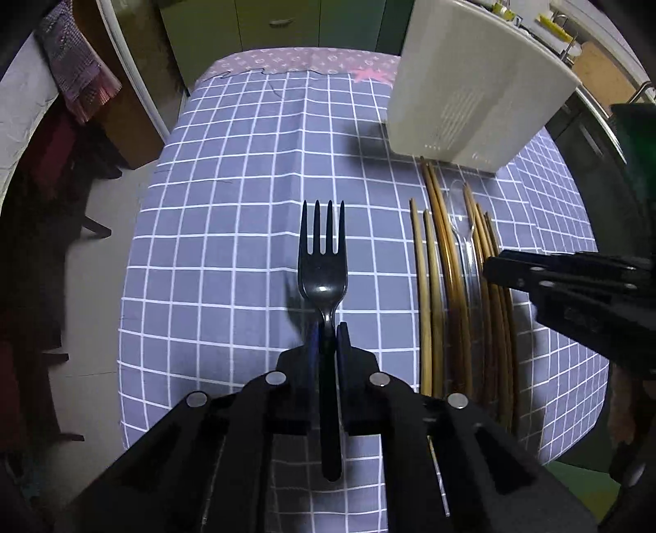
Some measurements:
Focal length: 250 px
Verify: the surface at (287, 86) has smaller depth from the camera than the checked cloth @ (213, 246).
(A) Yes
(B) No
(B)

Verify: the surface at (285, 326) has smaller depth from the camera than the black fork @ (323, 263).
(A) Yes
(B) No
(B)

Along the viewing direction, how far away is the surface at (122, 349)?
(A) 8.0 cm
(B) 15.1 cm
(B)

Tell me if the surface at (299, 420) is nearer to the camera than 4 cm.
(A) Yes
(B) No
(B)

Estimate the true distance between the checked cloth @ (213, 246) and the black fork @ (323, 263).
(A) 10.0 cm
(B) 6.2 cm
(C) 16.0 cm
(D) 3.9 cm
(A)

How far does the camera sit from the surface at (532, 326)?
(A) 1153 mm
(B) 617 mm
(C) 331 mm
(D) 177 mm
(D)

